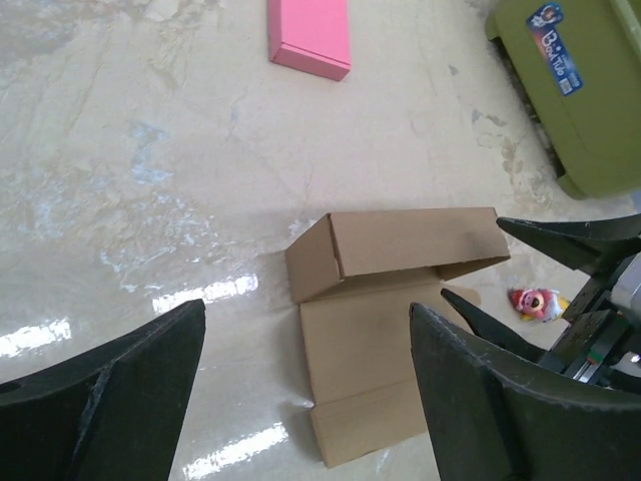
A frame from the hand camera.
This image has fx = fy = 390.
depth of the small colourful toy = 459 millimeters.
measured depth of the box at (307, 30) = 405 millimeters.
TCP lateral offset to the small colourful toy = Right by 265 millimeters.
